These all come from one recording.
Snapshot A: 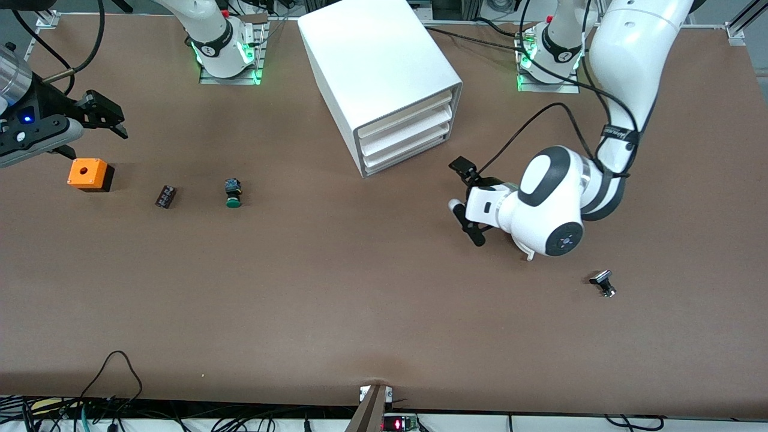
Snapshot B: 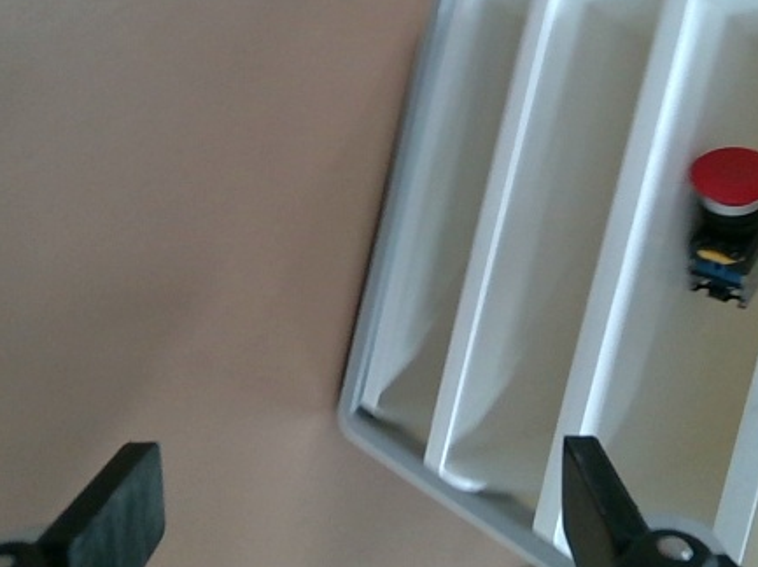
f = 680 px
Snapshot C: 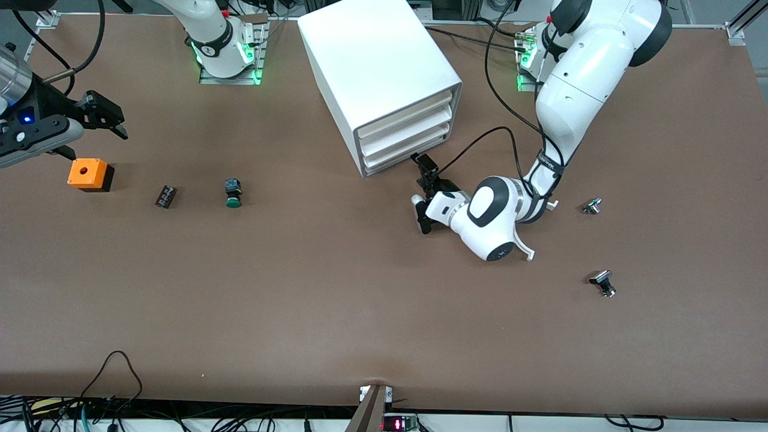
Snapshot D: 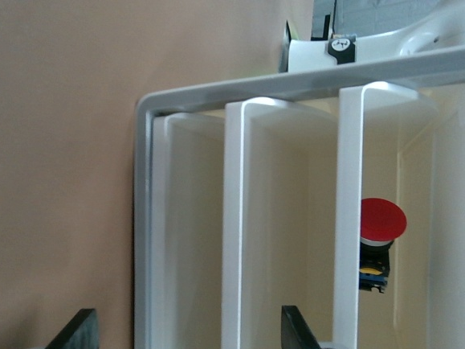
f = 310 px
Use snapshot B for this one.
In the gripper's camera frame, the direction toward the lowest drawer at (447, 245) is up.
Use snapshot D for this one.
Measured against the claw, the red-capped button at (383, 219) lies right.
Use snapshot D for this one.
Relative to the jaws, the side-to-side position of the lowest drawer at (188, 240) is 0.008 metres left.
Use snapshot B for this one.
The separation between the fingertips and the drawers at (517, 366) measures 0.199 metres.
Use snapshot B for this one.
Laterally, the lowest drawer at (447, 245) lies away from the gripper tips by 0.033 metres right.
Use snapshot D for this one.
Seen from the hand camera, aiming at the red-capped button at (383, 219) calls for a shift up.
